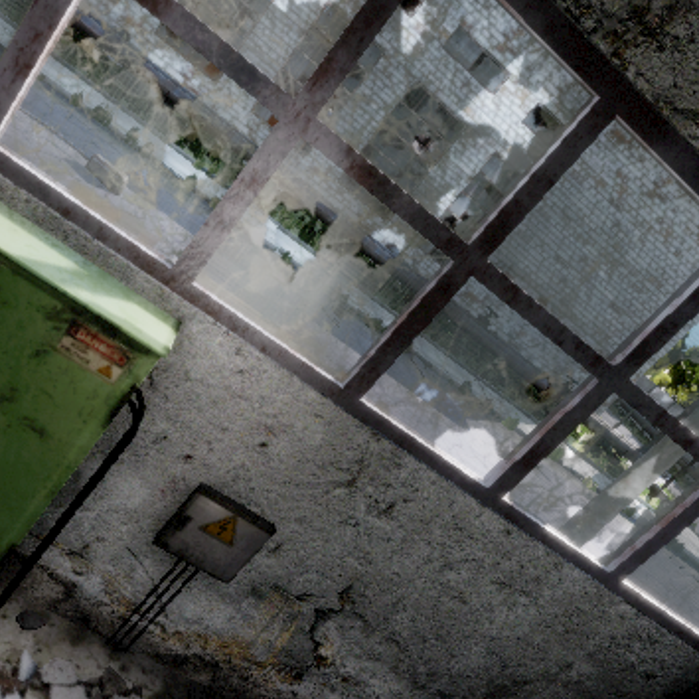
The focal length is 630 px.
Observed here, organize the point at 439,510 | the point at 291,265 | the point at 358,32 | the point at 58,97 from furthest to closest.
the point at 291,265, the point at 58,97, the point at 439,510, the point at 358,32

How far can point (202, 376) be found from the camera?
3925mm

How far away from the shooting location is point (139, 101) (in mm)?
19612

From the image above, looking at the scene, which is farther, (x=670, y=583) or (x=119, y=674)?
(x=670, y=583)

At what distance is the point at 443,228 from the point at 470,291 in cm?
2604

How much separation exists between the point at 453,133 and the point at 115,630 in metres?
42.7

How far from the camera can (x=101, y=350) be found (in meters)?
3.30

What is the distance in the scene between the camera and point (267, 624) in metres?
4.81

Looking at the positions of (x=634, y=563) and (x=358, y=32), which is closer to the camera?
(x=358, y=32)

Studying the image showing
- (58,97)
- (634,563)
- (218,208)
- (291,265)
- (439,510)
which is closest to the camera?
(218,208)

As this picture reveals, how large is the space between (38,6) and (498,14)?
25.4 m

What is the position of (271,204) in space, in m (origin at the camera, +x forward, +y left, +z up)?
(20.86, 2.64, 4.84)

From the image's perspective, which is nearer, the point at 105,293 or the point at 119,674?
the point at 105,293

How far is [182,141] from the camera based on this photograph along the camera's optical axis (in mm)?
19575

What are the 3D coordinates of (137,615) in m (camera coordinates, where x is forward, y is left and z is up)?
(4.67, 1.59, -1.97)

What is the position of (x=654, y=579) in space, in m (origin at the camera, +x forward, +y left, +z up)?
(18.05, -8.46, -6.40)

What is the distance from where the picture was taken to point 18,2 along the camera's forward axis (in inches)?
798

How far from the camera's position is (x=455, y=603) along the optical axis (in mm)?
4873

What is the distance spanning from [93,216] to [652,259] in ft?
98.9

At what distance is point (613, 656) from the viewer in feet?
17.2

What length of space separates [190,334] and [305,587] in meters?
2.15

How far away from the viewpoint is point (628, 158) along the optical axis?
27.3m

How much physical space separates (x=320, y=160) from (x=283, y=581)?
23634mm
